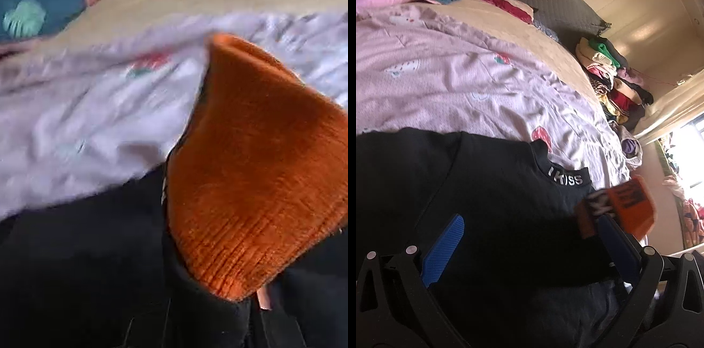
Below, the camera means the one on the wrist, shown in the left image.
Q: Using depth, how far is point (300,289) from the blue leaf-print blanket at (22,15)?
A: ~0.949 meters
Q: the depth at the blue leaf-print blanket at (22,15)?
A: ~0.884 meters
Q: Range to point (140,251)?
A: ~0.239 meters
